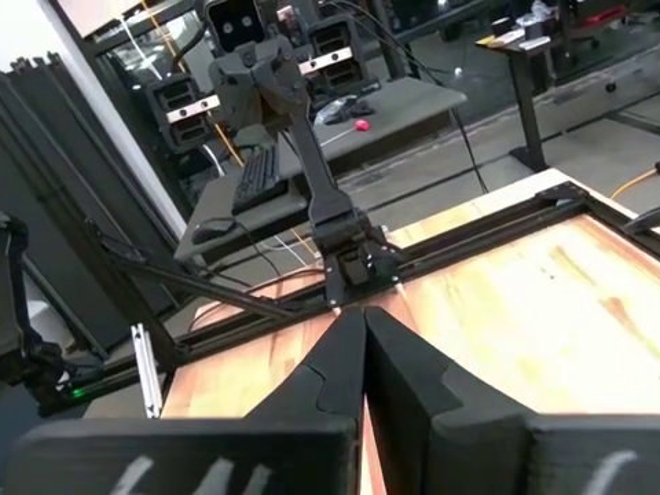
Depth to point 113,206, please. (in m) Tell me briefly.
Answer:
3.13 m or so.
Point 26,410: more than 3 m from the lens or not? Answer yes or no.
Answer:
No
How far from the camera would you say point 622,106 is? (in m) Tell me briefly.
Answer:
It's about 2.98 m away.
